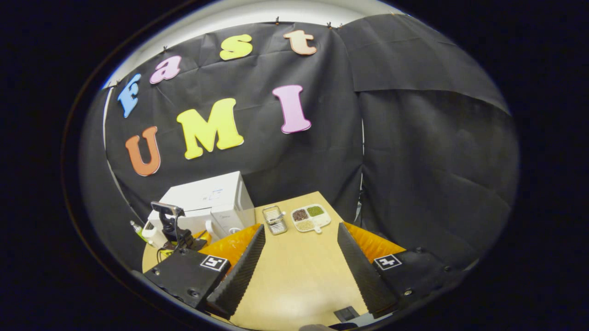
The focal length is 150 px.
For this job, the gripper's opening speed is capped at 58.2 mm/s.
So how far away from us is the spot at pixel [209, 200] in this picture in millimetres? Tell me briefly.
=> Approximately 451 mm.
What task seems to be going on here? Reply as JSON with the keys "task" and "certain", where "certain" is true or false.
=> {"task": "approaching the items on the table, perhaps to pick one up", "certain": false}
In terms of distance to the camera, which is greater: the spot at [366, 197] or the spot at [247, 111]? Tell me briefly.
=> The more distant is the spot at [366, 197].
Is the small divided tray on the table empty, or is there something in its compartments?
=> It has dark and green contents in its compartments.
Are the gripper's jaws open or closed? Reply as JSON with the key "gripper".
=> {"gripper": "open"}
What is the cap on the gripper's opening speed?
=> 58.2 mm/s
